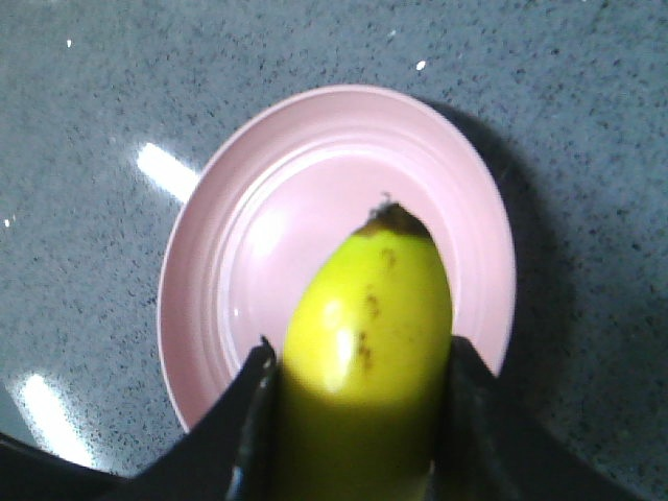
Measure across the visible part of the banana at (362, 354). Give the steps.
Physical size ~ 2.9 cm
Endpoints: (284, 347), (445, 362)
Size in the image = sqrt((445 - 284)**2 + (362 - 347)**2) = 162 px
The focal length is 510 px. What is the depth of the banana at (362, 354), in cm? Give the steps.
Depth = focal length * physical size / size in the image = 510 * 2.9 / 162 = 9.1 cm
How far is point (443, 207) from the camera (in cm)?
22.4
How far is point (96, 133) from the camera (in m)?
0.413
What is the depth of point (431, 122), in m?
0.220
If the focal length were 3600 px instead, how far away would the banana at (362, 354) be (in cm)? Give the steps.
Depth = focal length * physical size / size in the image = 3600 * 2.9 / 162 = 64.4 cm
